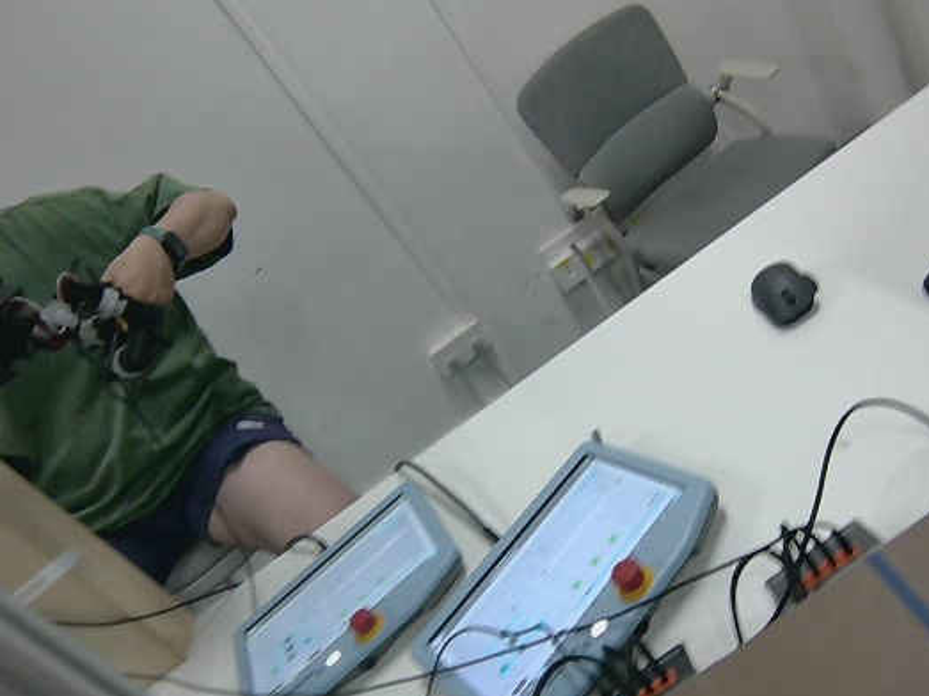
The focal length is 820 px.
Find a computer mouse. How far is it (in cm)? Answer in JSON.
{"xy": [784, 290], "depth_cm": 94.5}
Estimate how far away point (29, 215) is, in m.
1.28
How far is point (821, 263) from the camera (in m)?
0.99
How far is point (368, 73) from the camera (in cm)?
207.9
